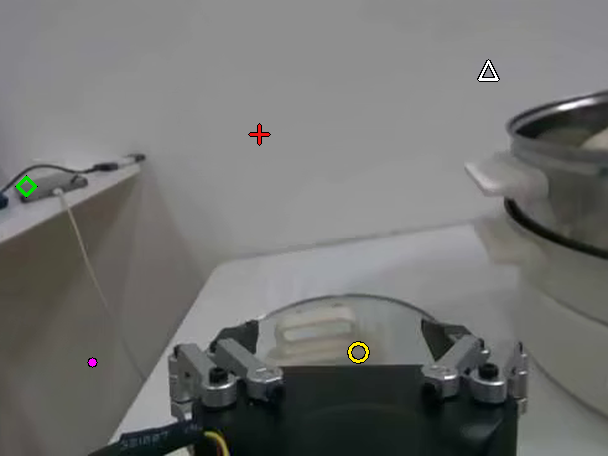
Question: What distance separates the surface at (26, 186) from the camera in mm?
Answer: 573

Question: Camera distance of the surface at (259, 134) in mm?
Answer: 697

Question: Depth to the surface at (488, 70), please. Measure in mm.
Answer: 624

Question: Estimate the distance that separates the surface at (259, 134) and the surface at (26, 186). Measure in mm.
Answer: 347

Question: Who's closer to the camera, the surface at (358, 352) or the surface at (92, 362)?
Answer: surface at (358, 352)

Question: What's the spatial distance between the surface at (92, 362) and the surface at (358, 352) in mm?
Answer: 736

